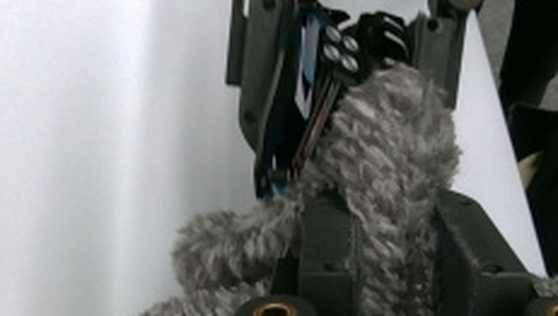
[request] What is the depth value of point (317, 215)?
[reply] ~9.3 cm
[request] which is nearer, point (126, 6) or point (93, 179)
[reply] point (93, 179)
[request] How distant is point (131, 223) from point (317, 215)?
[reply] ~18.0 cm
